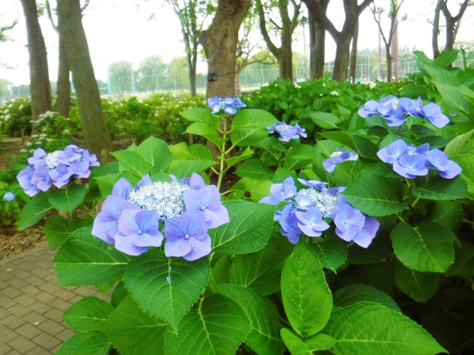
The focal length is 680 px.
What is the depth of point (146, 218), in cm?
77.3
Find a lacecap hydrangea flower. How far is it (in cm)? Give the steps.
Position in the image: (160, 216)
Edge pixels: (94, 220), (227, 213)
Apparent span = √((227 − 94)² + (220 − 213)²) = 133 px
Actual span ≈ 15.8 cm
Depth = focal length × actual span ÷ apparent span = 680 × 15.8 ÷ 133 = 80.8 cm
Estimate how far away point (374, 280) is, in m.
0.971
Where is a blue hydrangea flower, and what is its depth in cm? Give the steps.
Position in the image: (319, 210)
Edge pixels: (262, 199), (376, 230)
Apparent span = √((376 − 262)² + (230 − 199)²) = 118 px
Actual span ≈ 15.4 cm
Depth = focal length × actual span ÷ apparent span = 680 × 15.4 ÷ 118 = 88.7 cm
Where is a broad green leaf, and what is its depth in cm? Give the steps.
Position in the image: (305, 292)
Edge pixels: (300, 241), (311, 334)
Apparent span = √((311 − 300)² + (334 − 241)²) = 94 px
Actual span ≈ 11.4 cm
Depth = focal length × actual span ÷ apparent span = 680 × 11.4 ÷ 94 = 82.5 cm
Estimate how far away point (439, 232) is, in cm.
90.4
